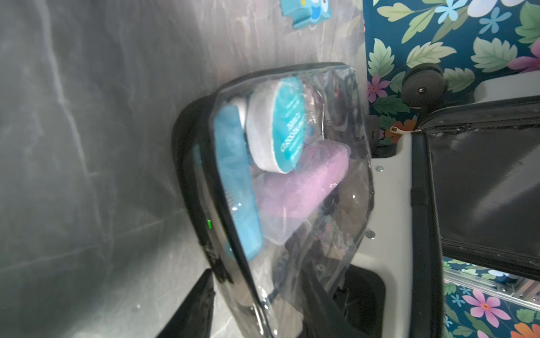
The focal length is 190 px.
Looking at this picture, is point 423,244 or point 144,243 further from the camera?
point 423,244

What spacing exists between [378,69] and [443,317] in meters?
0.442

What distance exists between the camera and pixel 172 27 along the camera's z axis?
0.323 feet

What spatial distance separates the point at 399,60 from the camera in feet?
1.316

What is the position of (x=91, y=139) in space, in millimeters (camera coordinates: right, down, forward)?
(-69, -12, 77)

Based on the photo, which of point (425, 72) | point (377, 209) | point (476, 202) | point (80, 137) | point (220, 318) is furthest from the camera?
point (476, 202)

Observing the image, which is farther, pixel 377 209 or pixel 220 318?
pixel 377 209

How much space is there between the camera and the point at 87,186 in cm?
7.7

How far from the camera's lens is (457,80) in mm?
381

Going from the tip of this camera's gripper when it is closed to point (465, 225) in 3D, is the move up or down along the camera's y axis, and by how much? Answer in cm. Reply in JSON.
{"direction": "down", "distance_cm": 5.9}

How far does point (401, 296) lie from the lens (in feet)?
0.548

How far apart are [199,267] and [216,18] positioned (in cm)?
14.6

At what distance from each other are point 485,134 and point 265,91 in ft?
1.333

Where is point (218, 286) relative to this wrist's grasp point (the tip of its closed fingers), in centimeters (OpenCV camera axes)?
(-2.2, 0.7, 0.7)

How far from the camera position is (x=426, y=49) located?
0.373 meters

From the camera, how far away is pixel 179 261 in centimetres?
10.9

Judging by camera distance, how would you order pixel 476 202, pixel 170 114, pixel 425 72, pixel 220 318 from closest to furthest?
pixel 170 114 → pixel 220 318 → pixel 425 72 → pixel 476 202

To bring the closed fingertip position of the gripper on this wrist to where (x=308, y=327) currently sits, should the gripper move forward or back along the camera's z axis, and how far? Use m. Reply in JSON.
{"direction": "back", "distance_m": 0.024}

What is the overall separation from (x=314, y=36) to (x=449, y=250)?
0.573 metres

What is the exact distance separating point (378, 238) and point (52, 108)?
262mm

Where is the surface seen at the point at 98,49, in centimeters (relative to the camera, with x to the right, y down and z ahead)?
(-6.7, -4.7, 7.7)

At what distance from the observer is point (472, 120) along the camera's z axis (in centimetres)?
29.2

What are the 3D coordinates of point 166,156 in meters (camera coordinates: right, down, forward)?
(-0.050, -0.007, 0.100)

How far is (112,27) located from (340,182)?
185mm

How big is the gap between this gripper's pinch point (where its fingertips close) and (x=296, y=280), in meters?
0.037

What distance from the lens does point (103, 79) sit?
0.079 metres

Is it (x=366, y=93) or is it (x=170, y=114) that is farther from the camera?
(x=366, y=93)
